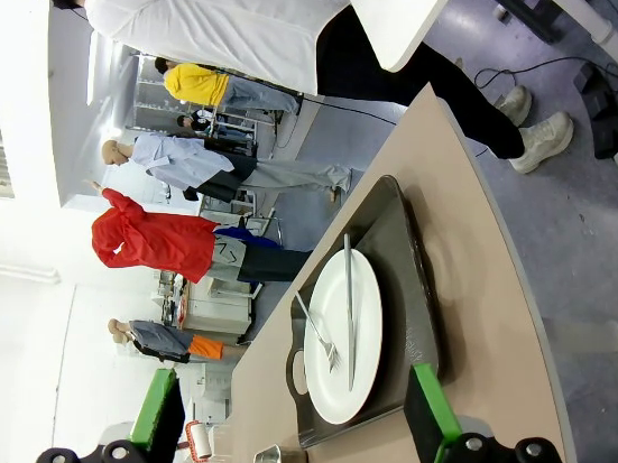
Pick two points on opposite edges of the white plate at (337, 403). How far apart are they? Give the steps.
Actual size ≈ 25.0 cm
Edge pixels: (343, 252), (343, 422)
Size in pixels = 422 - 252 = 170 px
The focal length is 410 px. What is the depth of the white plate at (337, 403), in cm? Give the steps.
Depth = focal length · actual size / size in pixels = 410 · 25.0 / 170 = 60.3 cm
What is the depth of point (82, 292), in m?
5.227
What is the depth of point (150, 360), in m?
5.210
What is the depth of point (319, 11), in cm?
85.7
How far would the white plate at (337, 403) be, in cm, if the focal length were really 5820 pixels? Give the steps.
Depth = focal length · actual size / size in pixels = 5820 · 25.0 / 170 = 855.9 cm
